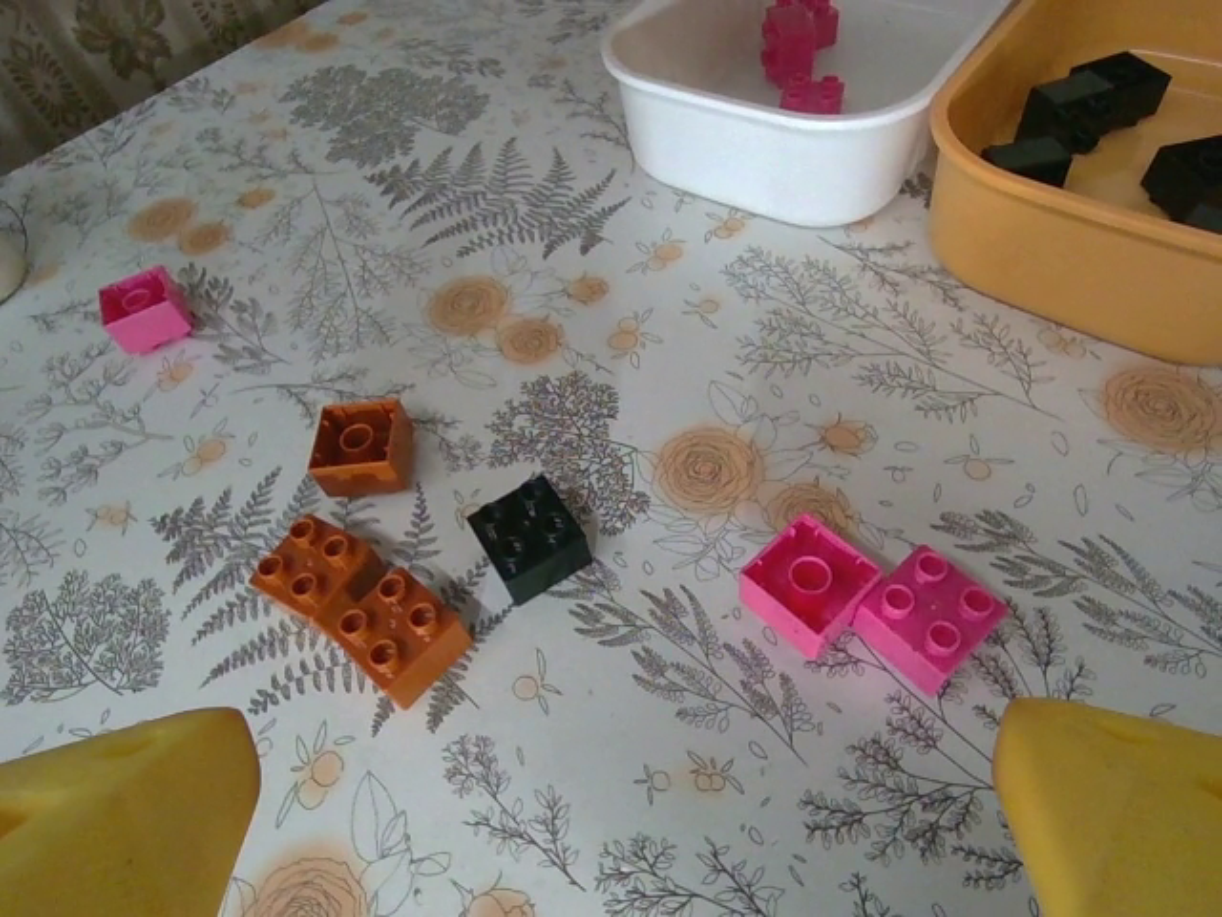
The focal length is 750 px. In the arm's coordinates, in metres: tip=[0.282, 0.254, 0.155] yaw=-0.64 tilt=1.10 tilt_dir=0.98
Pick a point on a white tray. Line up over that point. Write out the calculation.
White tray: pixel (711, 134)
Where the gripper would land: (678, 900)
Offset right in the picture ≈ 0.037 m
Offset up in the picture ≈ 0.292 m
Picture right, in the arm's axes = (cos(yaw), sin(yaw)) = (cos(-0.64), sin(-0.64)) = (0.802, -0.597)
Picture up, in the arm's axes = (-sin(yaw), cos(yaw)) = (0.597, 0.802)
Move = offset right × picture right + offset up × picture up = 0.037 × (0.802, -0.597) + 0.292 × (0.597, 0.802) = (0.204, 0.212) m
New position = tip + move = (0.282, 0.254) + (0.204, 0.212) = (0.486, 0.466) m
Distance to move = √(0.204² + 0.212²) = 0.294 m
Already lined up (within 0.02 m)? 0.294 ≥ 0.02, so no
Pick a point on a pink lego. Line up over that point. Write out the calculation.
Pink lego: pixel (146, 314)
Where the gripper would land: (678, 900)
Offset right in the picture ≈ -0.229 m
Offset up in the picture ≈ 0.237 m
Picture right, in the arm's axes = (cos(yaw), sin(yaw)) = (cos(-0.64), sin(-0.64)) = (0.802, -0.597)
Picture up, in the arm's axes = (-sin(yaw), cos(yaw)) = (0.597, 0.802)
Move = offset right × picture right + offset up × picture up = -0.229 × (0.802, -0.597) + 0.237 × (0.597, 0.802) = (-0.042, 0.327) m
New position = tip + move = (0.282, 0.254) + (-0.042, 0.327) = (0.240, 0.581) m
Distance to move = √((-0.042)² + 0.327²) = 0.330 m
Already lined up (within 0.02 m)? 0.330 ≥ 0.02, so no
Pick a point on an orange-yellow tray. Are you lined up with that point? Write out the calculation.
Orange-yellow tray: pixel (1083, 256)
Where the gripper would land: (678, 900)
Offset right in the picture ≈ 0.163 m
Offset up in the picture ≈ 0.193 m
Picture right, in the arm's axes = (cos(yaw), sin(yaw)) = (cos(-0.64), sin(-0.64)) = (0.802, -0.597)
Picture up, in the arm's axes = (-sin(yaw), cos(yaw)) = (0.597, 0.802)
Move = offset right × picture right + offset up × picture up = 0.163 × (0.802, -0.597) + 0.193 × (0.597, 0.802) = (0.246, 0.057) m
New position = tip + move = (0.282, 0.254) + (0.246, 0.057) = (0.528, 0.311) m
Distance to move = √(0.246² + 0.057²) = 0.253 m
Lined up (within 0.02 m)? 0.253 ≥ 0.02, so no
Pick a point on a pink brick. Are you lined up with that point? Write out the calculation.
Pink brick: pixel (927, 612)
Where the gripper would land: (678, 900)
Offset right in the picture ≈ 0.080 m
Offset up in the picture ≈ 0.070 m
Picture right, in the arm's axes = (cos(yaw), sin(yaw)) = (cos(-0.64), sin(-0.64)) = (0.802, -0.597)
Picture up, in the arm's axes = (-sin(yaw), cos(yaw)) = (0.597, 0.802)
Move = offset right × picture right + offset up × picture up = 0.080 × (0.802, -0.597) + 0.070 × (0.597, 0.802) = (0.106, 0.008) m
New position = tip + move = (0.282, 0.254) + (0.106, 0.008) = (0.388, 0.262) m
Distance to move = √(0.106² + 0.008²) = 0.106 m
Lined up (within 0.02 m)? 0.106 ≥ 0.02, so no
